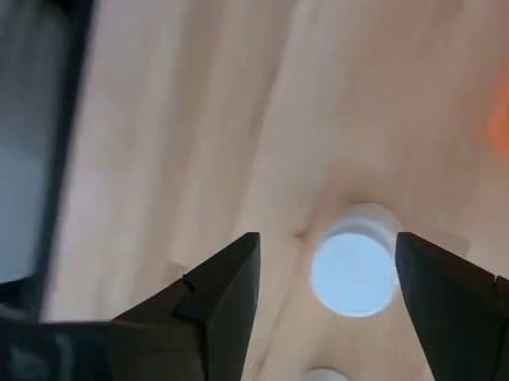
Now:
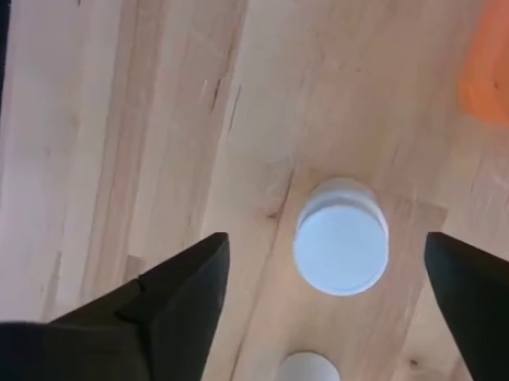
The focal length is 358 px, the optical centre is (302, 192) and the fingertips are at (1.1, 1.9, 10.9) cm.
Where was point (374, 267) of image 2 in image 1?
[384, 290]
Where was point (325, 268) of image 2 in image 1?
[337, 290]
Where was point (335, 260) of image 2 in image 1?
[346, 282]
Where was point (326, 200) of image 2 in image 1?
[348, 225]
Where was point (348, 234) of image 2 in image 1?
[361, 258]
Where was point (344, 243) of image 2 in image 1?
[356, 267]
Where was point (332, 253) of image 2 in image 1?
[344, 275]
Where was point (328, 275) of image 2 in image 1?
[343, 295]
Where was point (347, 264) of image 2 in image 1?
[357, 286]
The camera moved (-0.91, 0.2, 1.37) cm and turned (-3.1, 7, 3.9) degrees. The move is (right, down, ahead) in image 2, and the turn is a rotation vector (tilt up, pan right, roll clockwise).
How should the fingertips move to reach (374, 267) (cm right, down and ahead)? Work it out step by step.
Same point in image 1: (384, 290)
Lens distortion: small
With the camera's turn undone = (384, 290) rotated by (3.1, -7, -3.9) degrees = (344, 264)
Disparity in x = 344 − 374 = -30 px
Pixels from centre = 344 − 302 = 42 px
Depth = (focal length × move right − pixels from centre × move ahead) / disparity = (358 × (-0.91) − 42 × 1.37) / (-30) = (-325.78 − 57.54) / (-30) = -383.32 / (-30) = 12.8 cm
Right of the camera = (x − centre x) × depth / focal length = (374 − 302) × 12.8 / 358 = 2.6 cm
Down from the camera = (y − centre y) × depth / focal length = (267 − 192) × 12.8 / 358 = 2.7 cm
From the fingertips = (right, down, depth) − fingertips = (2.6, 2.7, 12.8) − (1.1, 1.9, 10.9) = (1.5, 0.8, 1.9) cm
Would the fingertips close on that exact spot? maybe
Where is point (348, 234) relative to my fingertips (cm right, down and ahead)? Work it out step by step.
Same point in image 1: (361, 258)
Lens distortion: small
With the camera's turn undone = (361, 258) rotated by (3.1, -7, -3.9) degrees = (320, 235)
Disparity in x = 320 − 348 = -28 px
Pixels from centre = 320 − 302 = 18 px
Depth = (focal length × move right − pixels from centre × move ahead) / disparity = (358 × (-0.91) − 18 × 1.37) / (-28) = (-325.78 − 24.66) / (-28) = -350.44 / (-28) = 12.5 cm
Right of the camera = (x − centre x) × depth / focal length = (348 − 302) × 12.5 / 358 = 1.6 cm
Down from the camera = (y − centre y) × depth / focal length = (234 − 192) × 12.5 / 358 = 1.5 cm
From the fingertips = (right, down, depth) − fingertips = (1.6, 1.5, 12.5) − (1.1, 1.9, 10.9) = (0.5, -0.4, 1.6) cm
Would the fingertips close on that exact spot? no
